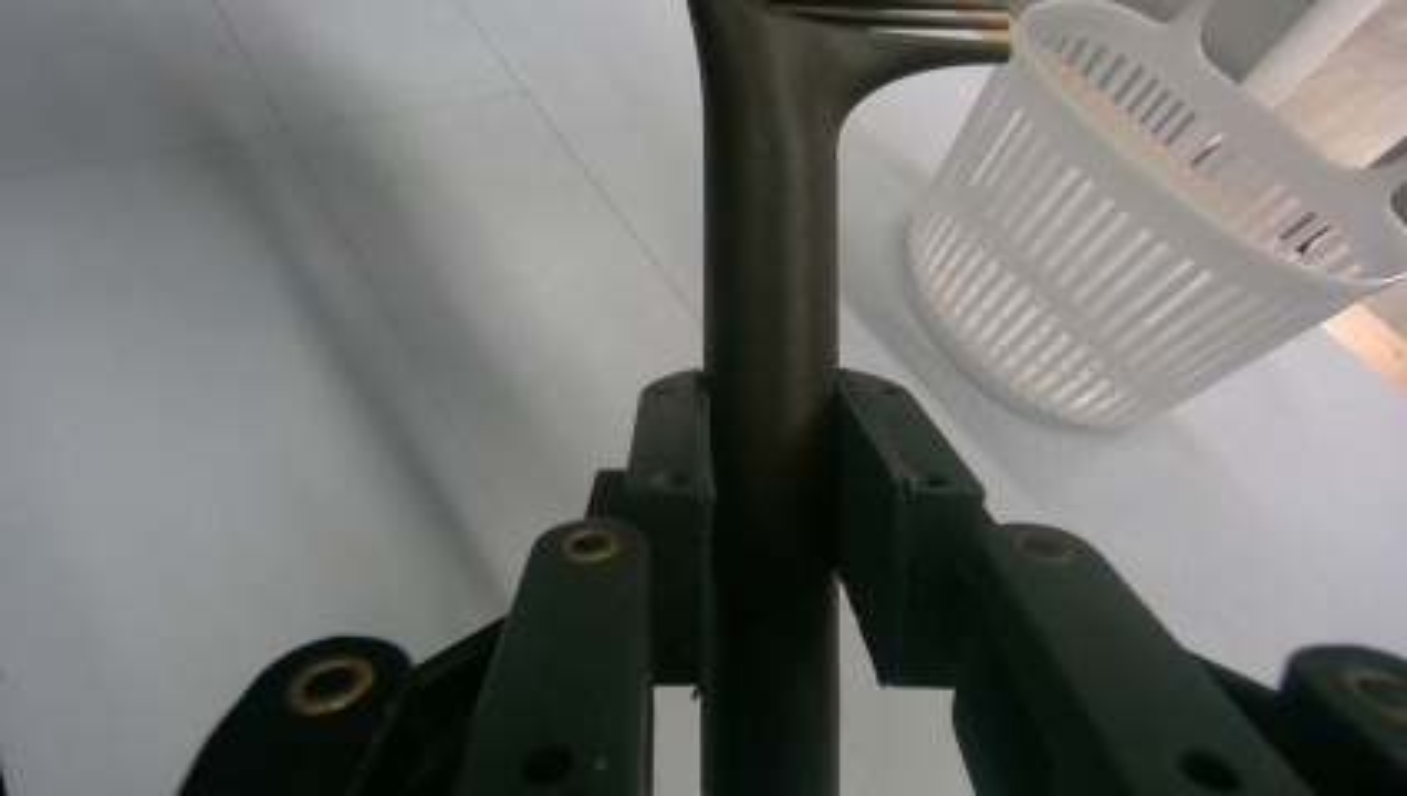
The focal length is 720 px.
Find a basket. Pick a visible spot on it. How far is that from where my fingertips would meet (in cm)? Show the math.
Where the fingertips would meet: pixel (759, 439), depth ~ 11.2 cm
Basket: pixel (1146, 237), depth ~ 20.5 cm
Forward = object depth - fingertip depth = 20.5 - 11.2 = 9.3 cm
Right of the fingertips ~ 11.8 cm
Down from the fingertips ~ -5.2 cm
Straight-line distance = sqrt(forward**2 + right**2 + down**2) = sqrt(9.3**2 + 11.8**2 + (-5.2)**2) = 15.9 cm
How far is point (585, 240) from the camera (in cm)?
26.3
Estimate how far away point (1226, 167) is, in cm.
25.6
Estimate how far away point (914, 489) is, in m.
0.07
